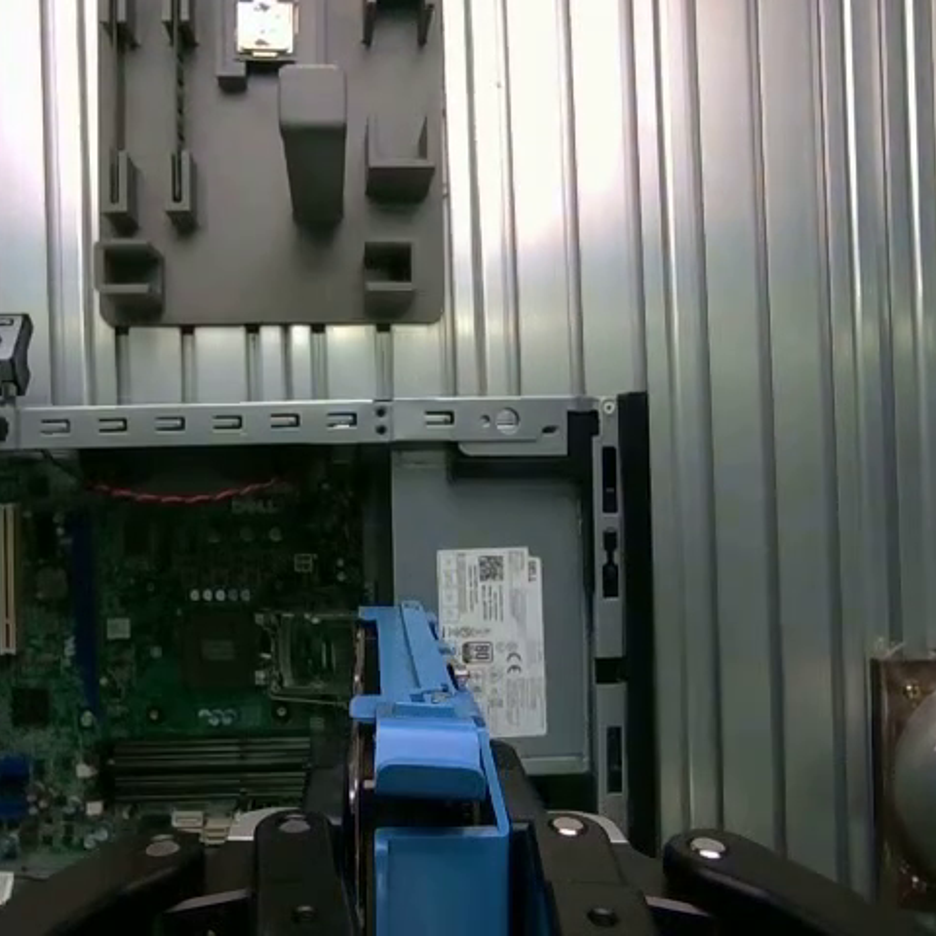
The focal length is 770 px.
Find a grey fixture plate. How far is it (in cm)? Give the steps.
Pixel: (270, 217)
Edges: (100, 163), (441, 163)
Span in the image = 441 - 100 = 341 px
Physical span ≈ 19.7 cm
Depth = focal length × physical span / span in the image = 770 × 19.7 / 341 = 44.5 cm
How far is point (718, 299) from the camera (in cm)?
47.5
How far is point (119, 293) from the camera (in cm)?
42.2
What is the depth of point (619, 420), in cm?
30.4
